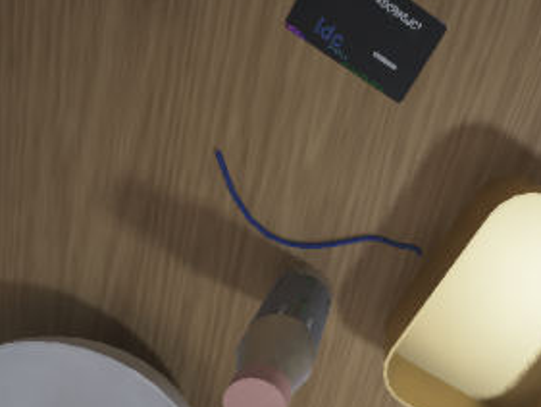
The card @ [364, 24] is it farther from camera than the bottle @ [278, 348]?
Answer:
Yes
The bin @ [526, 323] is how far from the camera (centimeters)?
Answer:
31.8
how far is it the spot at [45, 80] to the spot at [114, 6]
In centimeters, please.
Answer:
6.8
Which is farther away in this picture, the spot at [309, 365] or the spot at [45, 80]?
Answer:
spot at [45, 80]
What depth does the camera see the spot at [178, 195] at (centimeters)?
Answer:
36.3
